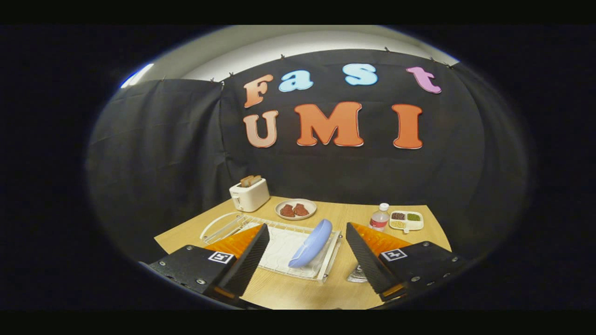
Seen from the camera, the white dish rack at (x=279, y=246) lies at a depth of 19 in.
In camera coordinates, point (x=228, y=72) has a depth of 34 in.
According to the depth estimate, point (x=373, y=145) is 27 in from the camera.
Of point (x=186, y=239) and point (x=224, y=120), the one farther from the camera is point (x=224, y=120).
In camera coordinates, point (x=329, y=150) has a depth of 30 in.
